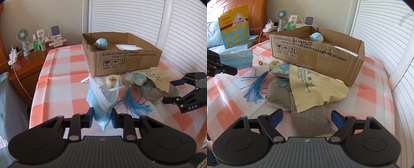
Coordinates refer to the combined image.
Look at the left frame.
- the wooden nightstand at (x=30, y=61) or the white cloth at (x=128, y=47) farther away: the wooden nightstand
- the checked tablecloth at (x=62, y=77) z distance from camera: 10 inches
- estimated depth of the blue-white toy at (x=100, y=44): 14 inches
- depth difference (the spot at pixel (x=52, y=15) farther than the spot at pixel (x=29, y=114)): 4 inches
- larger camera distance the cardboard box at (x=123, y=61) or the blue face mask at (x=102, y=98): the cardboard box
- measured distance the white cloth at (x=128, y=47) to the cardboard box at (x=123, y=61): 6 inches
- camera depth of the spot at pixel (x=50, y=55): 14 inches
